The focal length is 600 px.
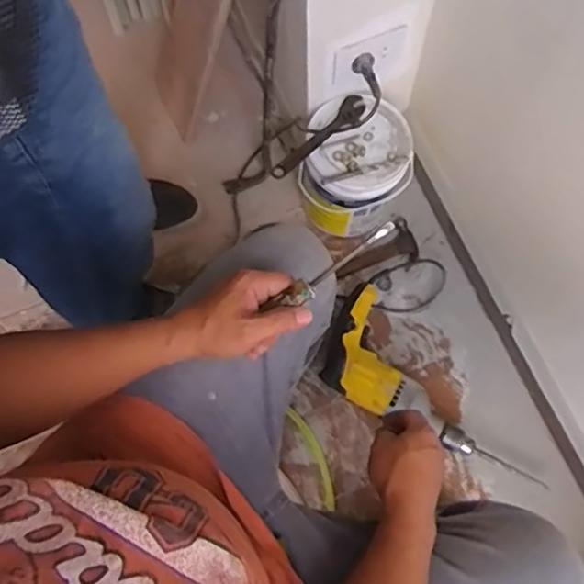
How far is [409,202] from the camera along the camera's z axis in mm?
1105

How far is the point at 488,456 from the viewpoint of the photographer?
100.0cm

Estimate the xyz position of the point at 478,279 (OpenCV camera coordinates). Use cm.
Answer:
(32.8, -2.2, 104.6)

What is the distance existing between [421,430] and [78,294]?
0.448 m

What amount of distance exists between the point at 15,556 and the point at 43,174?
12.15 inches

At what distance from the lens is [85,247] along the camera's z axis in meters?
0.666

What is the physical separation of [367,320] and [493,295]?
0.714 feet

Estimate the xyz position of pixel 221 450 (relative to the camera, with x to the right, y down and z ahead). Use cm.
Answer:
(-6.6, 15.0, 56.3)

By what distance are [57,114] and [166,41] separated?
2.431ft

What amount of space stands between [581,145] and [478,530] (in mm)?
429

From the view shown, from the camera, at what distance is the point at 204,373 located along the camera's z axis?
58.6cm

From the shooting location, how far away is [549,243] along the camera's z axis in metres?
0.850

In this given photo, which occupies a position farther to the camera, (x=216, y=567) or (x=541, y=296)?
(x=541, y=296)

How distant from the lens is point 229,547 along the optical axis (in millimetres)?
423

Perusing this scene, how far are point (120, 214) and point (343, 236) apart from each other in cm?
54.5

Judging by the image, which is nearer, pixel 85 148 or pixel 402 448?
pixel 85 148

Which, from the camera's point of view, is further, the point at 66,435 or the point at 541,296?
the point at 541,296

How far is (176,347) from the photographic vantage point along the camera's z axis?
526mm

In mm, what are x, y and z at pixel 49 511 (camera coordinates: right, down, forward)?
(-142, 129, 348)

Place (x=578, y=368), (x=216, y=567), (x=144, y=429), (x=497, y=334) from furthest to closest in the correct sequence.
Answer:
(x=497, y=334), (x=578, y=368), (x=144, y=429), (x=216, y=567)

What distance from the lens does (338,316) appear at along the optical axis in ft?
3.447

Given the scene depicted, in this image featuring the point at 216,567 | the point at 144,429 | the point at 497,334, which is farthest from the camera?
the point at 497,334

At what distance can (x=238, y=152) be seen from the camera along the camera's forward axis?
114.6 cm
